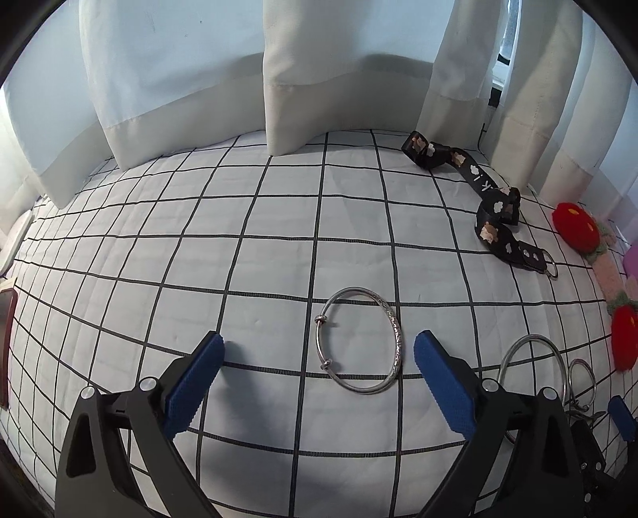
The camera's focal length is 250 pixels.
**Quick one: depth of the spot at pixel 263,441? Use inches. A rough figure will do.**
It's roughly 3 inches from the lens.

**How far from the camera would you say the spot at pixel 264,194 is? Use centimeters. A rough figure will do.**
17 centimeters from the camera.

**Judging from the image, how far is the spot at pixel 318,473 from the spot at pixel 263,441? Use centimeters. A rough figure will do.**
Estimated: 3 centimeters.

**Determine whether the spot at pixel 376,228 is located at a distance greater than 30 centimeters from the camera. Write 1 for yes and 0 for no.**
0

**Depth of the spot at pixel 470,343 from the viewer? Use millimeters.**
Its depth is about 109 millimeters.

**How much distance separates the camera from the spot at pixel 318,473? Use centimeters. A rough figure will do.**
It's about 8 centimeters away.

